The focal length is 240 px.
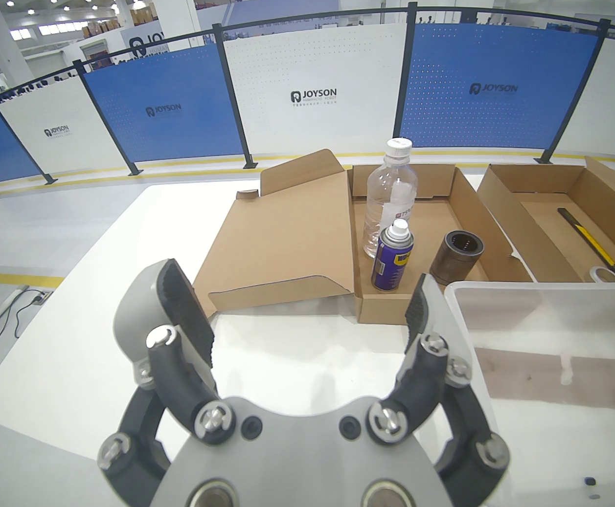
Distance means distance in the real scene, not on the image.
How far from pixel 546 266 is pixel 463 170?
2.207 meters

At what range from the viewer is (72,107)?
233.8cm

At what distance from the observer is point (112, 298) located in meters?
0.393

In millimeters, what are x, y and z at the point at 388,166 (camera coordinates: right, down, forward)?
(103, -110, 303)

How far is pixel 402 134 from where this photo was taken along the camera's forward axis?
2.241 meters

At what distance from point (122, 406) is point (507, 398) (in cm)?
46.4

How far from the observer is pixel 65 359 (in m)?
0.318

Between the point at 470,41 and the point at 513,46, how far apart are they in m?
0.333

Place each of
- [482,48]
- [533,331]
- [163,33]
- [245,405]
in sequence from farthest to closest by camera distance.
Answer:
[163,33]
[482,48]
[533,331]
[245,405]

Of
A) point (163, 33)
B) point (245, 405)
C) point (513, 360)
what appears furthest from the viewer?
point (163, 33)

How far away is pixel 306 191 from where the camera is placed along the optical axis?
489 millimetres

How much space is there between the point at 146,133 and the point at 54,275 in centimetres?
173.7

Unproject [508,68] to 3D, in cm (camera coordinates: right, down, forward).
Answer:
(157.6, -145.9, 175.0)

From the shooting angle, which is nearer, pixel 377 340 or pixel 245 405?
pixel 245 405

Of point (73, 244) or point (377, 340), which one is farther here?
point (73, 244)

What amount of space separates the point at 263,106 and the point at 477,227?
2342mm

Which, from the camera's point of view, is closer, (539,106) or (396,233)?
(396,233)

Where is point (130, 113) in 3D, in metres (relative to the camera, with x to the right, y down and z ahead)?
(-1.849, -1.476, 2.336)

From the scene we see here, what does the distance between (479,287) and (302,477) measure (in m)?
0.263

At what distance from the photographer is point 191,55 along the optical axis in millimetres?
1944

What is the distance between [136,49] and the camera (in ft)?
6.488

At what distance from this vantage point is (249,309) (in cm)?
35.5

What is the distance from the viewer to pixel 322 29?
1.758 m
